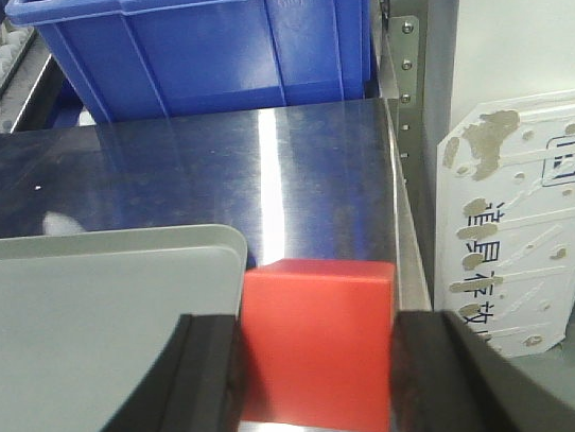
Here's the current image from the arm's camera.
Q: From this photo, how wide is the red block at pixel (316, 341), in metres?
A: 0.03 metres
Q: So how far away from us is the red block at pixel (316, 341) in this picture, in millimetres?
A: 110 millimetres
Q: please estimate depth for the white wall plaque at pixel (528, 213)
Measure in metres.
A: 0.97 metres
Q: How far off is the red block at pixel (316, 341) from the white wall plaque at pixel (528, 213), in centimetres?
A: 94 centimetres
